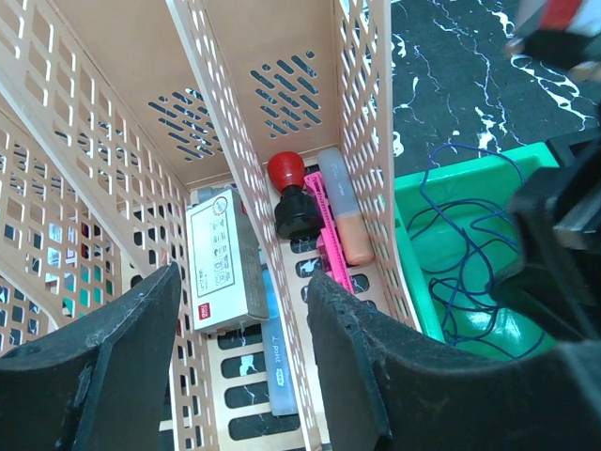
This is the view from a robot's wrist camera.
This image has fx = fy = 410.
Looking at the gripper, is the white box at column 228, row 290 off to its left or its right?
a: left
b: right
a
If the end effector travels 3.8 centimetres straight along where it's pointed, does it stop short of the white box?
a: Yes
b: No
a
